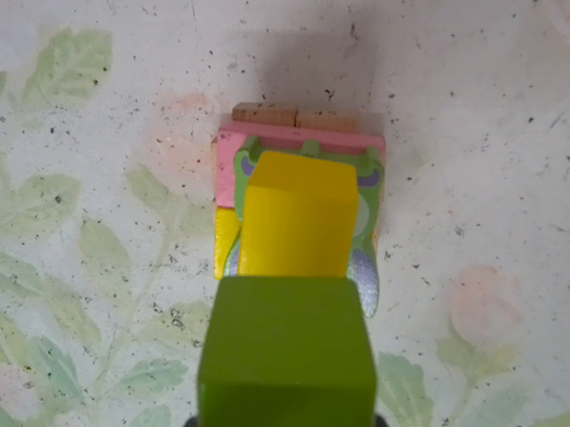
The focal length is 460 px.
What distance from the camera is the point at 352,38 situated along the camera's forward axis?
0.189 metres

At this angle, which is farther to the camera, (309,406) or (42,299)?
(42,299)

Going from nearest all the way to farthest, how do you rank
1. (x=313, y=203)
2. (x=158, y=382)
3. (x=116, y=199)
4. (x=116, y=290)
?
(x=313, y=203)
(x=116, y=199)
(x=116, y=290)
(x=158, y=382)

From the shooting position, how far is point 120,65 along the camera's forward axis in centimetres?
20.4

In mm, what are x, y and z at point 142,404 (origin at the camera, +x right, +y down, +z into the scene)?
(-83, 103, 278)

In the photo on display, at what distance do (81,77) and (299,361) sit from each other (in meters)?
0.180

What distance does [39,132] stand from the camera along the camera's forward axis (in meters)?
0.221

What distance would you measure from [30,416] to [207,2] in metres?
0.255

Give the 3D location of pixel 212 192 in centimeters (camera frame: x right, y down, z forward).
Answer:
(-3.5, -1.0, 22.2)

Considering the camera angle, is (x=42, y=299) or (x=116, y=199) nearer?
(x=116, y=199)

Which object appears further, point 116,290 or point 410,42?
point 116,290

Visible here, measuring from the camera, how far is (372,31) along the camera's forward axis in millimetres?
186

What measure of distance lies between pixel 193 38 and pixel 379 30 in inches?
3.15

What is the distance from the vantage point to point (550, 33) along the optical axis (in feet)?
0.587

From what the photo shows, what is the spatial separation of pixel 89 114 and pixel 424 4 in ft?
0.512

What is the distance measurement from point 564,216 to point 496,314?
5.4 cm

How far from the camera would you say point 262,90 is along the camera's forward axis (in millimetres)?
201

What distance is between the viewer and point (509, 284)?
8.72 inches

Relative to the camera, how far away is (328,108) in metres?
0.200

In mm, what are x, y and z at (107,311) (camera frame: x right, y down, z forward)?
(-97, 49, 255)

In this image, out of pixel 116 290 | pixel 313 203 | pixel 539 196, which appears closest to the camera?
pixel 313 203

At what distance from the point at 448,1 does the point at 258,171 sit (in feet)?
0.370

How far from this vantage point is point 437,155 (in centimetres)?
20.3
